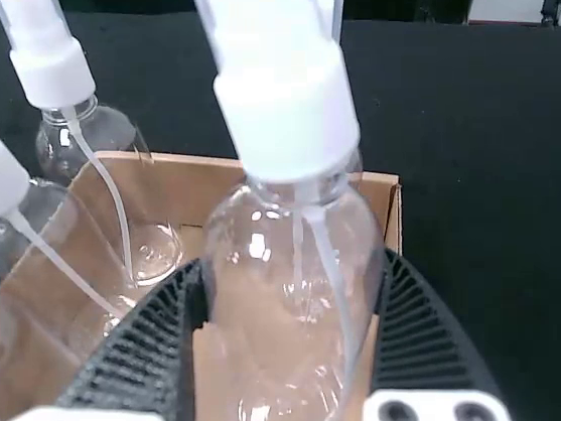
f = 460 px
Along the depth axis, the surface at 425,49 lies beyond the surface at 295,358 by 23.3 cm.
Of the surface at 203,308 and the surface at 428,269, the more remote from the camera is the surface at 428,269.
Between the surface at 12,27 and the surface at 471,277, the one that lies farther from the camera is the surface at 471,277.
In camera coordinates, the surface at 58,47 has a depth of 14.2 cm.
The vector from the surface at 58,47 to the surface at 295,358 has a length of 11.7 cm.
